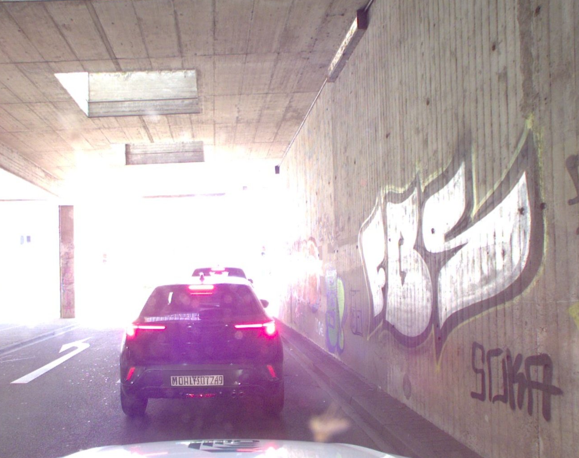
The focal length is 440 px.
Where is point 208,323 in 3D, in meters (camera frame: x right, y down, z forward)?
(-0.84, 0.94, 4.22)

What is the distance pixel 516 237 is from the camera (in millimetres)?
3266

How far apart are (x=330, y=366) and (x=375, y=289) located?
5.51 feet

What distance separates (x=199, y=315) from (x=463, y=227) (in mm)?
2554

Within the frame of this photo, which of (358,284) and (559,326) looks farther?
(358,284)

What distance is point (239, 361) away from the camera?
4.42 meters

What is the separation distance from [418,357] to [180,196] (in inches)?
566

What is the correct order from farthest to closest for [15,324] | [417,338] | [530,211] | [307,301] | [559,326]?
[15,324]
[307,301]
[417,338]
[530,211]
[559,326]

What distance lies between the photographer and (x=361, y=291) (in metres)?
6.42

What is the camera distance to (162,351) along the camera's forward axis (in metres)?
4.22

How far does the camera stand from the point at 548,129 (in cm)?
304

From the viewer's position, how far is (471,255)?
12.4ft

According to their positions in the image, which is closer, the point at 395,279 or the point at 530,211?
the point at 530,211

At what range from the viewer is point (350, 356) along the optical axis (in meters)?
6.81

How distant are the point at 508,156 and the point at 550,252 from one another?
759 mm

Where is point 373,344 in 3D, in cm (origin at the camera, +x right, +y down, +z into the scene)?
(104, 152, 585)

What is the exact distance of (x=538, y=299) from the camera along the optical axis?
305 centimetres

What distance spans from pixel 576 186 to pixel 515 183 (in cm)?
46

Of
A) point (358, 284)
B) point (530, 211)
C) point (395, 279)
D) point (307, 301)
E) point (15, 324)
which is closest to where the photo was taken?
point (530, 211)

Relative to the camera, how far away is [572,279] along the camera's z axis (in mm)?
2816

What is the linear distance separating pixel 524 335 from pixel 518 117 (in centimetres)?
144

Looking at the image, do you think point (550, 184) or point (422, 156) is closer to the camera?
point (550, 184)

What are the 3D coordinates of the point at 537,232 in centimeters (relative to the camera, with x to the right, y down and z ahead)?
(152, 5, 307)
